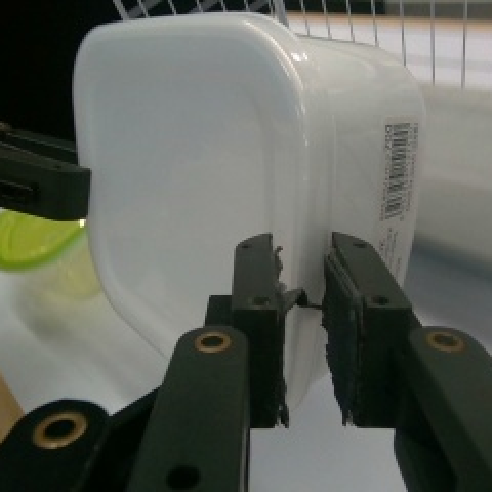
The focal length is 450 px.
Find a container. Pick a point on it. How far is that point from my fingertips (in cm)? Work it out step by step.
Where the fingertips would meet: pixel (296, 271), depth ≈ 11.2 cm
Container: pixel (249, 126), depth ≈ 12.6 cm
Forward = object depth - fingertip depth = 12.6 - 11.2 = 1.4 cm
Right of the fingertips ≈ -1.2 cm
Down from the fingertips ≈ -4.0 cm
Total distance = √(forward² + right² + down²) = √(1.4² + (-1.2)² + (-4.0)²) = 4.4 cm
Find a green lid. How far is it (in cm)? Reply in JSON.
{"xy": [27, 240], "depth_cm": 32.3}
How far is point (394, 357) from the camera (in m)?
0.076
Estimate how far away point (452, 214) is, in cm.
27.5
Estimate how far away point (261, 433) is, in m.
0.241
